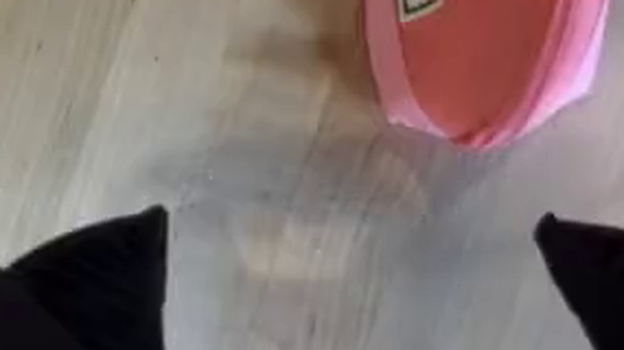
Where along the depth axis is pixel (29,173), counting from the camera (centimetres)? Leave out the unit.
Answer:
32.8
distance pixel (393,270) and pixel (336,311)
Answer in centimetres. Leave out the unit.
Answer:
2.7
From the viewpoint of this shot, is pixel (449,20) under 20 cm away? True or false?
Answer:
False.
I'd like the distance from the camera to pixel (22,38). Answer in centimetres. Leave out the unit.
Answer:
33.6
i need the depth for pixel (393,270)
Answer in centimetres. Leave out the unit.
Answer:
31.6
